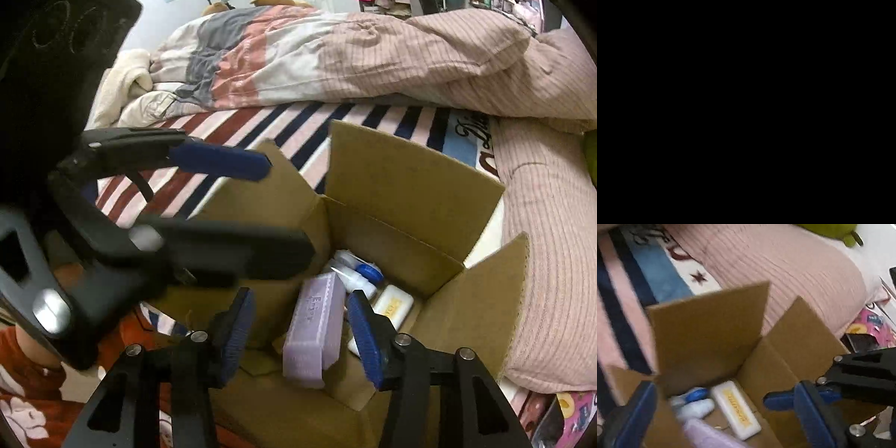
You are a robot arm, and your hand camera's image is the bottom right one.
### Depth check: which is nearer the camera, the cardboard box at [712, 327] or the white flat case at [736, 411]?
the cardboard box

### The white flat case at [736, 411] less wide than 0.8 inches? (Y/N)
N

